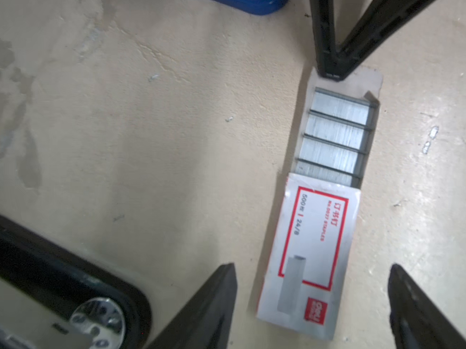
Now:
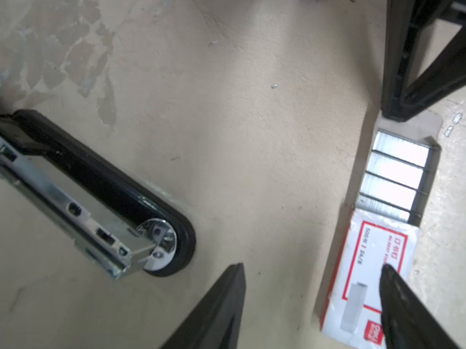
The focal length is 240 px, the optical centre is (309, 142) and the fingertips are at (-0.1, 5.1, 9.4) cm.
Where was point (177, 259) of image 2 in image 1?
[128, 342]
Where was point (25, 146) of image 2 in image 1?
out of view
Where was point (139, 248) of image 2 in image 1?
out of view
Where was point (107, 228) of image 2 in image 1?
[21, 333]
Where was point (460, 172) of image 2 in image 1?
[444, 191]
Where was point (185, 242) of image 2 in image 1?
[135, 321]
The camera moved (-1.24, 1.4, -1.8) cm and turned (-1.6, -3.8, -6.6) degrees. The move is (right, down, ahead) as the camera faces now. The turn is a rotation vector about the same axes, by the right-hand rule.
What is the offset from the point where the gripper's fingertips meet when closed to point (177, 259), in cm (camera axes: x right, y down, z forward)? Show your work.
Same point in image 1: (128, 342)
Lens distortion: small
Without the rotation = (128, 342) rotated by (1.6, 3.8, 6.6) degrees = (136, 302)
Disparity in y = 302 - 259 = 43 px
Pixels from centre = 302 - 142 = 160 px
Depth = (focal length * move down - pixels from centre * move ahead) / disparity = (240 * 1.4 - 160 * (-1.8)) / 43 = (336 - (-288)) / 43 = 624 / 43 = 14.5 cm
Right of the camera: about -8.0 cm
Down from the camera: about 6.7 cm
Offset = (right, down, depth) - fingertips = (-8.0, 6.7, 14.5) - (-0.1, 5.1, 9.4) = (-7.9, 1.6, 5.1) cm
Between the fingers? no
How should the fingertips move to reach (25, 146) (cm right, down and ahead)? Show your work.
Same point in image 1: out of view, so can't triangulate
Estimated depth: about 14.0 cm
Right of the camera = (x - centre x) * depth / focal length = (25 - 309) * 14.0 / 240 = -16.6 cm
Down from the camera = (y - centre y) * depth / focal length = (146 - 142) * 14.0 / 240 = 0.2 cm
Offset = (right, down, depth) - fingertips = (-16.6, 0.2, 14.0) - (-0.1, 5.1, 9.4) = (-16.5, -4.9, 4.6) cm
Between the fingers? no
